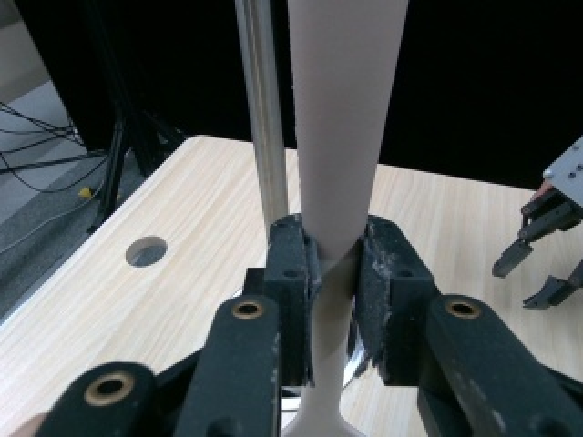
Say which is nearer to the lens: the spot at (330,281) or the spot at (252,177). the spot at (330,281)
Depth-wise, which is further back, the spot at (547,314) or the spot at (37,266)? the spot at (37,266)
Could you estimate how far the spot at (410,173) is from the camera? approximately 552 mm
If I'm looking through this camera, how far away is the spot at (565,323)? approximately 379 mm
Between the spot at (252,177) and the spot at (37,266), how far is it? approximately 1069 mm
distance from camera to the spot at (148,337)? approximately 392 mm
